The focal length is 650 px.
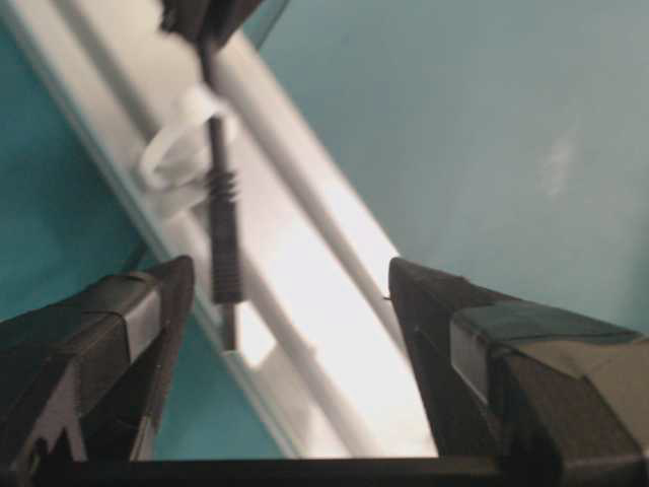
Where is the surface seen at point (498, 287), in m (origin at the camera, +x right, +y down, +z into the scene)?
(0.066, 0.017, 0.228)

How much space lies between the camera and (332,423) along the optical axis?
0.175 meters

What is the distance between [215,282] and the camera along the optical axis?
150mm

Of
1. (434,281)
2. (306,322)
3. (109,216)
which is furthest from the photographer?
(109,216)

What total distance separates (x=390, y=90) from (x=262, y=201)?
0.086 meters

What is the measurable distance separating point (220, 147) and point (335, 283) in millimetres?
58

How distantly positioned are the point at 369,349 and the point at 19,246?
0.111 metres

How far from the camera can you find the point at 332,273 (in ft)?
0.609

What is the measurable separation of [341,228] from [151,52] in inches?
3.21

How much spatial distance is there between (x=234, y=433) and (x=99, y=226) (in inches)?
3.04

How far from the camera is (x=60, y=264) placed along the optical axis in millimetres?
199

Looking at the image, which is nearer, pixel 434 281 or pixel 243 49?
pixel 434 281

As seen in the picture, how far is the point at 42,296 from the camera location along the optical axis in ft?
0.637

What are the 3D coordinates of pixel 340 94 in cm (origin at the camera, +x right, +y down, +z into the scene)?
(1.0, -5.3, 23.9)

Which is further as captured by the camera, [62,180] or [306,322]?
[62,180]

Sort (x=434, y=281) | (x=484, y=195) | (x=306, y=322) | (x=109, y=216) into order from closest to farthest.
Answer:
(x=434, y=281) < (x=306, y=322) < (x=109, y=216) < (x=484, y=195)

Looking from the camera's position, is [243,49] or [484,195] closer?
[243,49]

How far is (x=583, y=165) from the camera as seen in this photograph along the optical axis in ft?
0.838

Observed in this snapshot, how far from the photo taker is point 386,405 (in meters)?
0.180

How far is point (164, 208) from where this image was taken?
18.1 cm

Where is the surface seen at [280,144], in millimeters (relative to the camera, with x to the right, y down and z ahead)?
(-10, -28, 193)

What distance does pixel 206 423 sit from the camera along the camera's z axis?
7.56 inches

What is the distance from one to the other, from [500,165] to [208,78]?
139mm
